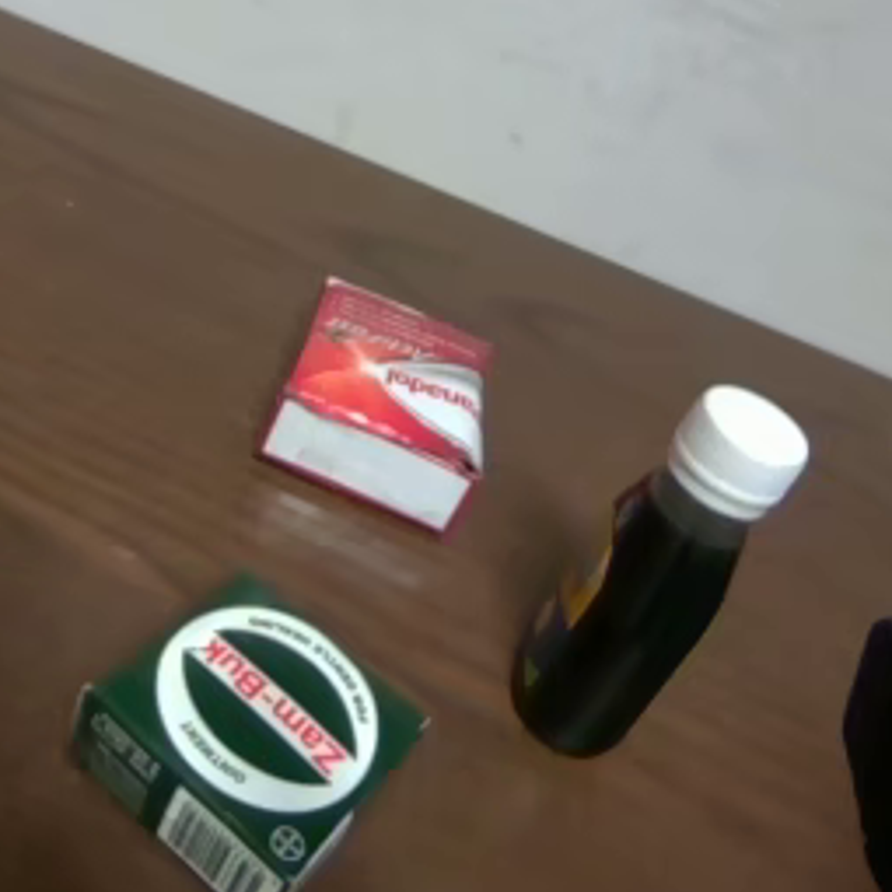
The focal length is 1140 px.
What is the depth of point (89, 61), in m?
0.605
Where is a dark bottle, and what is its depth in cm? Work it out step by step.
Location: (613, 631)
Opposite edges: (610, 540), (716, 614)
Size in the image = sqrt((716 - 610)**2 + (614 - 540)**2) = 129 px
Actual size ~ 3.3 cm
Depth = focal length * actual size / size in the image = 1140 * 3.3 / 129 = 29.2 cm
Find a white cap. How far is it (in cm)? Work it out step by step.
Location: (739, 442)
Opposite edges: (686, 415), (784, 488)
Size in the image = sqrt((784 - 686)**2 + (488 - 415)**2) = 122 px
Actual size ~ 2.9 cm
Depth = focal length * actual size / size in the image = 1140 * 2.9 / 122 = 27.1 cm
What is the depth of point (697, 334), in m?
0.576
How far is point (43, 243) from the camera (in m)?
0.448
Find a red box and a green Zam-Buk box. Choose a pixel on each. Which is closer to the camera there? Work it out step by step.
Red box: at (383, 407), depth ~ 37.2 cm
Green Zam-Buk box: at (243, 732), depth ~ 25.8 cm
Comparison: 25.8 < 37.2
Closer: green Zam-Buk box
